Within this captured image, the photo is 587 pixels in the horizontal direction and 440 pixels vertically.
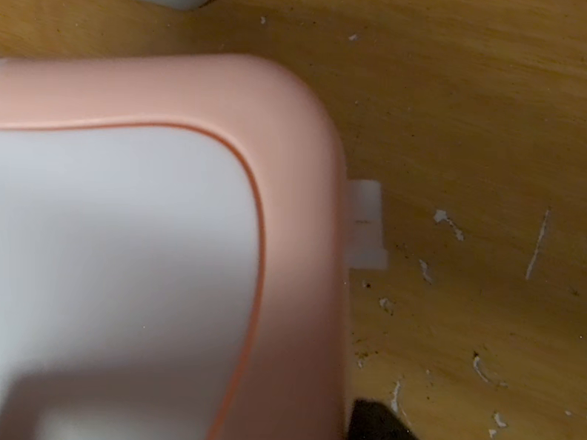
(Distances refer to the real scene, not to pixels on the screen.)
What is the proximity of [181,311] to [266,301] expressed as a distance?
0.053 ft

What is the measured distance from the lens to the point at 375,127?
261 mm

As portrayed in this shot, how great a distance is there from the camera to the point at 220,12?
0.257m

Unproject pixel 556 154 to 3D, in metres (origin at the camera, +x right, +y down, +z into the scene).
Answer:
(0.116, -0.031, 0.268)

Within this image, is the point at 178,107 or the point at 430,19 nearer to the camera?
the point at 178,107

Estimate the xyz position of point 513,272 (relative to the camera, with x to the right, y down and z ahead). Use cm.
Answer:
(9.3, 2.0, 26.3)

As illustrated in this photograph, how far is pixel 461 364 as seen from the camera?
0.257 meters

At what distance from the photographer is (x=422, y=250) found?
0.259 meters

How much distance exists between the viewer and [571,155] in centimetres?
26.9

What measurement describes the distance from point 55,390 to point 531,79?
254 millimetres

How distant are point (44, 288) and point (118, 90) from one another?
0.041 meters

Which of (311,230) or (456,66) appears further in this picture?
(456,66)

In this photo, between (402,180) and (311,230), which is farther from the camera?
(402,180)

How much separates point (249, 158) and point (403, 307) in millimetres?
173

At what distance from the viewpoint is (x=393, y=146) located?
0.261 meters

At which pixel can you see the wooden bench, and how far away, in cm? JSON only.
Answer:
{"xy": [519, 16], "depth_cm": 27.2}

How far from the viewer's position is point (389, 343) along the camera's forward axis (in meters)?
0.255

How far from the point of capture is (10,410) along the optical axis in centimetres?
9.2
